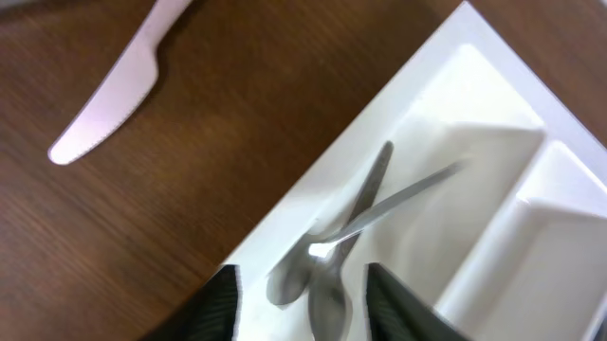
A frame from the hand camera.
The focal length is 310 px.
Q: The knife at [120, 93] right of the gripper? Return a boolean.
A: False
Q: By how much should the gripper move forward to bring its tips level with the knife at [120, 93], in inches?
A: ~4 in.
